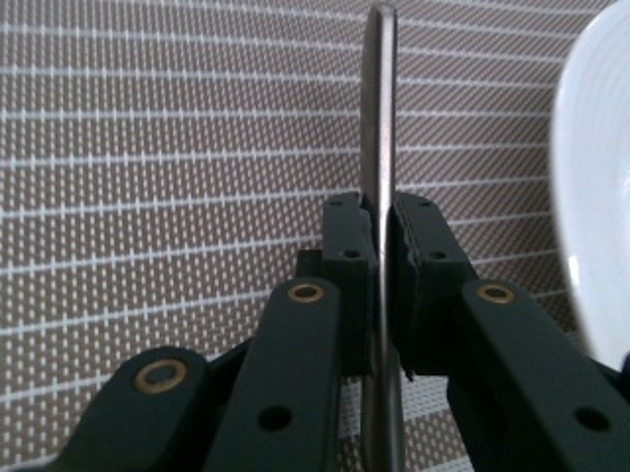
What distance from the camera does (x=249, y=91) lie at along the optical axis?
0.124 m

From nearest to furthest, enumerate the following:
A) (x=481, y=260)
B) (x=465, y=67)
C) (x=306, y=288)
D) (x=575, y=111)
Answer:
(x=306, y=288)
(x=575, y=111)
(x=481, y=260)
(x=465, y=67)

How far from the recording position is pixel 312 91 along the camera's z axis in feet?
0.423

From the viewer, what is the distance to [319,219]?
0.115 metres

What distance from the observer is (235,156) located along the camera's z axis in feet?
0.381

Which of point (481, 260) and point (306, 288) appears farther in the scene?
point (481, 260)

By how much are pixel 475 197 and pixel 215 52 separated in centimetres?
8.9

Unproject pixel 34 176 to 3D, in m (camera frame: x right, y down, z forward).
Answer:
(-0.064, -0.014, 0.103)

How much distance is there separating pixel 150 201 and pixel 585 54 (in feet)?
0.395

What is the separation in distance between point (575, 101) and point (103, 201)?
11.9 centimetres

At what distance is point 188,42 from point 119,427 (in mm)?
107

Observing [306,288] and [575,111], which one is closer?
[306,288]

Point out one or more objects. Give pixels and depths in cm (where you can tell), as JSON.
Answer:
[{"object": "thin metal utensil", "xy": [380, 118]}, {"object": "striped mat", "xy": [146, 148], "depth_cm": 11.1}]

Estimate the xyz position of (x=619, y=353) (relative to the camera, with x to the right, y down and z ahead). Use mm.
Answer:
(63, 24, 84)

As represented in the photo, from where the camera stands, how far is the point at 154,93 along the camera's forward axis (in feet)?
0.384

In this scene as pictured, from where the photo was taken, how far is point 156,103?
116 mm

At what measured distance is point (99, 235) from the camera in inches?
4.01

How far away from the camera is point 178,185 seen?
110 millimetres
